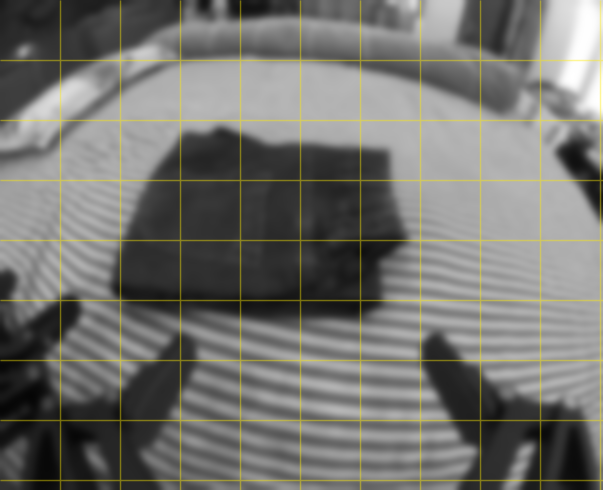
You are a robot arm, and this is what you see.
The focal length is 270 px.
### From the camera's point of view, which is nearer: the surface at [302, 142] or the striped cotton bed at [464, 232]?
The closer one is the striped cotton bed at [464, 232].

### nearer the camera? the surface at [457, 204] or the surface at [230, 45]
The surface at [457, 204] is closer.

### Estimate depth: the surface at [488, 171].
It's 15.5 inches away.

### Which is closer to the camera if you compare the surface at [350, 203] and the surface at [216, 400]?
The surface at [216, 400] is closest.

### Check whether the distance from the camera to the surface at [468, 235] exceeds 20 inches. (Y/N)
N

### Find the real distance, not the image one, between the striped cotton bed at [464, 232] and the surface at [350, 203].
My estimate is 6.2 inches.

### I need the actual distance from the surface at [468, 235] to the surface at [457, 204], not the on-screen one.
About 2.2 inches apart.

